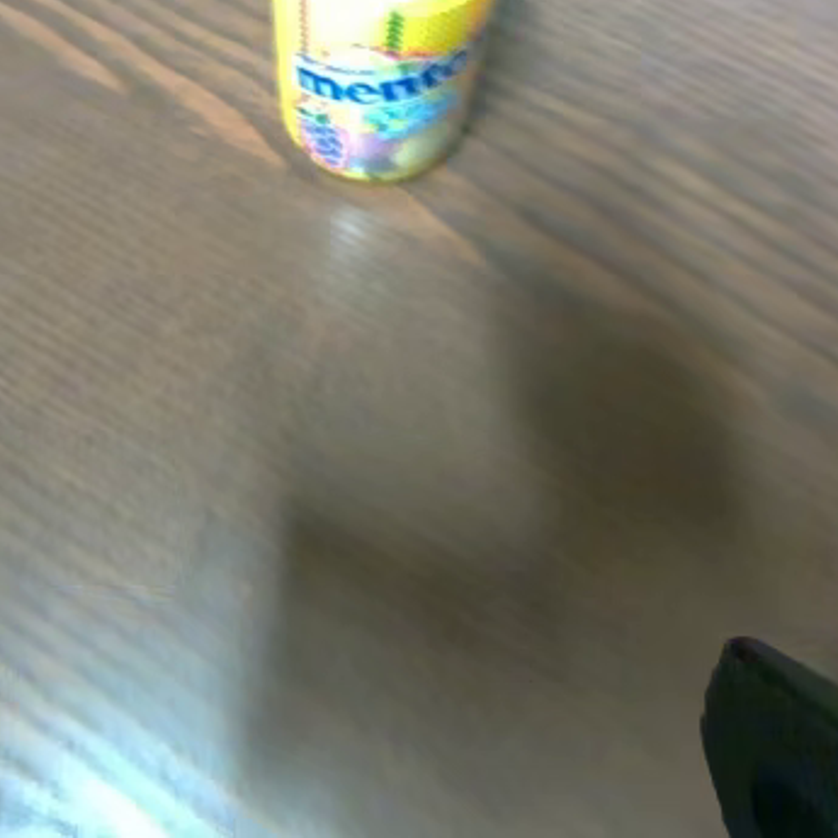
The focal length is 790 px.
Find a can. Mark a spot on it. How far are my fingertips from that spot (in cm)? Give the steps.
Where the fingertips would meet: pixel (328, 680), depth ≈ 9.5 cm
Can: pixel (382, 23), depth ≈ 18.3 cm
Forward = object depth - fingertip depth = 18.3 - 9.5 = 8.8 cm
Right of the fingertips ≈ 1.2 cm
Down from the fingertips ≈ -12.2 cm
Distance = √(forward² + right² + down²) = √(8.8² + 1.2² + (-12.2)²) = 15.1 cm
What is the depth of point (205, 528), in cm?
21.2
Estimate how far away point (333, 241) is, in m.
0.240
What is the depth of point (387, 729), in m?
0.197
